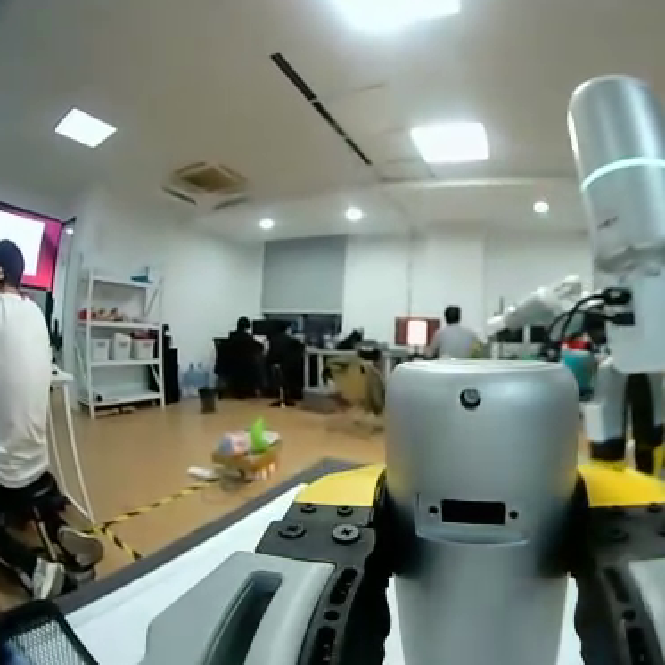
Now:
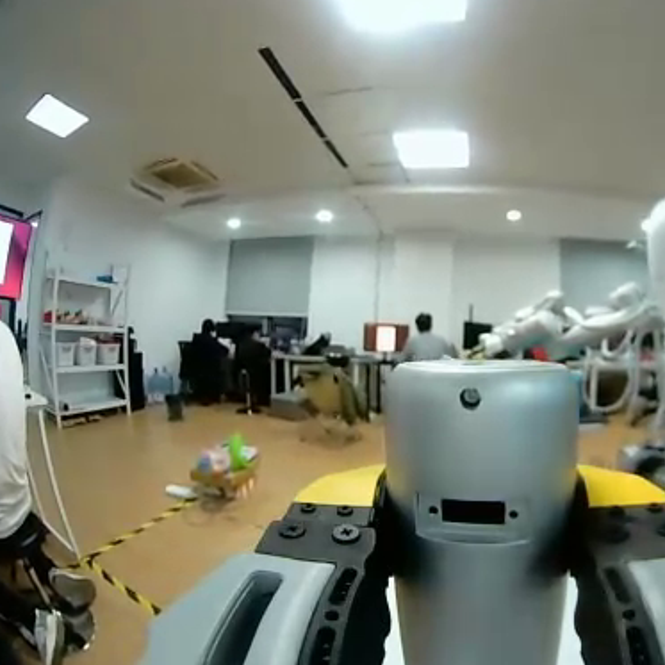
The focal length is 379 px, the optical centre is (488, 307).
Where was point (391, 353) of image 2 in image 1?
[422, 347]
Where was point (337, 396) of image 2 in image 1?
[364, 388]
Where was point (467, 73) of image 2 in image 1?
[473, 65]
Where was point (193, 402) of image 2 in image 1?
[228, 395]
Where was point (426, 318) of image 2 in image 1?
[455, 310]
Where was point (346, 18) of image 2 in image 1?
[348, 20]
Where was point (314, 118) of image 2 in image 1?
[332, 118]
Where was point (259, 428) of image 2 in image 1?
[289, 419]
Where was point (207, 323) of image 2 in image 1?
[243, 321]
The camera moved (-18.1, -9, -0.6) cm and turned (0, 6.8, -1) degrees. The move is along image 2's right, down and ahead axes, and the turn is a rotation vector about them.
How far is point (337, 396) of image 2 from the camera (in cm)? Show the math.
Match in image 1: (364, 388)
Lens distortion: too large to triangulate
Depth ≈ 315.2 cm
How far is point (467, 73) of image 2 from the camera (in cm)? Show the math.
Match in image 1: (473, 65)
Lens distortion: too large to triangulate
Depth ≈ 201.5 cm
